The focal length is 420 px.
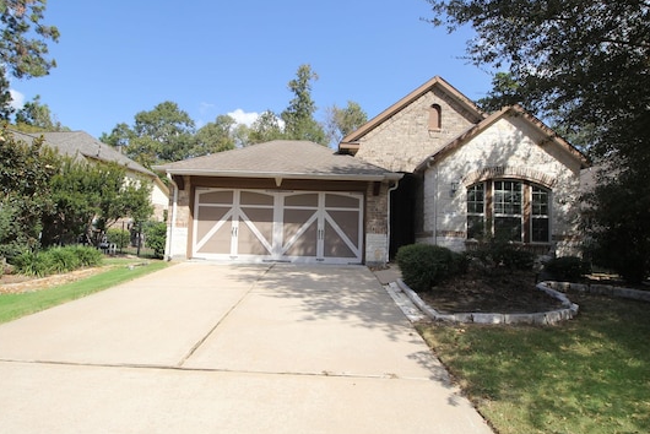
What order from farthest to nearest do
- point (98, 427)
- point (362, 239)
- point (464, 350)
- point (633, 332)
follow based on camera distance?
point (362, 239) → point (633, 332) → point (464, 350) → point (98, 427)

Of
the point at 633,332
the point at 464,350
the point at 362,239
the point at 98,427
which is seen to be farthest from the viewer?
the point at 362,239

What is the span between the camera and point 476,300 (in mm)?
7738

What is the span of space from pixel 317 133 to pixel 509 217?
31935mm

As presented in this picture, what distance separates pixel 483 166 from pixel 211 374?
12344 millimetres

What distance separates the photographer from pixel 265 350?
5.00 meters

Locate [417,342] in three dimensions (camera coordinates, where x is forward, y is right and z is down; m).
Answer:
(5.42, 1.20, 1.64)

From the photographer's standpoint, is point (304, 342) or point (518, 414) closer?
point (518, 414)

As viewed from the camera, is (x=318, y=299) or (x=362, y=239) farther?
(x=362, y=239)

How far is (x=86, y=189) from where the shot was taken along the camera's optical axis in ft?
43.8

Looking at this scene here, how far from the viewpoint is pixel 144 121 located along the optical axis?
57.2 metres

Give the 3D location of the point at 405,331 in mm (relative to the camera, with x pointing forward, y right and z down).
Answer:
(5901, 1135, 1624)

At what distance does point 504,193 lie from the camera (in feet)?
46.8

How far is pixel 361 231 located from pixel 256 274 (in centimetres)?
433

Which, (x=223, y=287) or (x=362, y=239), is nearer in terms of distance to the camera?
(x=223, y=287)

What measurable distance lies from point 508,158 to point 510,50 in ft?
18.4

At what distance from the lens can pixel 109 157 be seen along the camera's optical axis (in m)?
26.0

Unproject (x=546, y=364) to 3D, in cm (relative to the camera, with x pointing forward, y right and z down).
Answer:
(465, 245, 164)

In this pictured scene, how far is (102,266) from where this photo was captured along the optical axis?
41.2 feet

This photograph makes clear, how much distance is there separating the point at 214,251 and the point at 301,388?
10445 millimetres

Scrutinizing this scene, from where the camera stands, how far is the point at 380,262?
13.3 m

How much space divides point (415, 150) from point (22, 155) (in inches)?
530

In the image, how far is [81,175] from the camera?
13.1 metres
